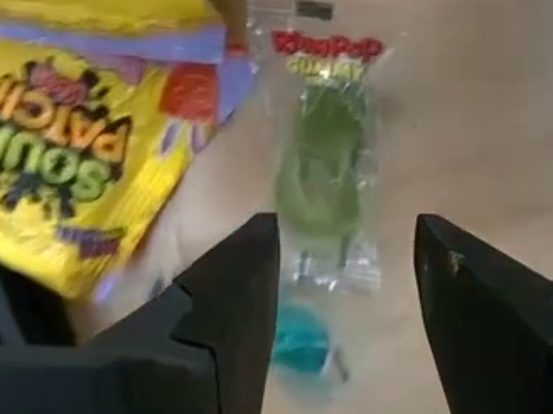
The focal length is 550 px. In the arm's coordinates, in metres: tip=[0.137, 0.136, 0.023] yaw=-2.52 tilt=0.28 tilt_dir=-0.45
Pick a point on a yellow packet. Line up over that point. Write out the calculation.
Yellow packet: at (51, 143)
Where the gripper would land: (361, 201)
Error right in the picture ≈ -0.079 m
Error up in the picture ≈ 0.017 m
Picture right, in the arm's axes = (cos(yaw), sin(yaw)) = (cos(-2.52), sin(-2.52)) = (-0.813, -0.582)
Picture up, in the arm's axes = (-sin(yaw), cos(yaw)) = (0.582, -0.813)
Move = error right · picture right + error up · picture up = -0.079 · (-0.813, -0.582) + 0.017 · (0.582, -0.813) = (0.074, 0.032) m
New position = tip + move = (0.137, 0.136) + (0.074, 0.032) = (0.211, 0.168) m
Length of the move = √(0.074² + 0.032²) = 0.081 m
Lined up before the move (within 0.02 m)? 0.081 ≥ 0.02, so no
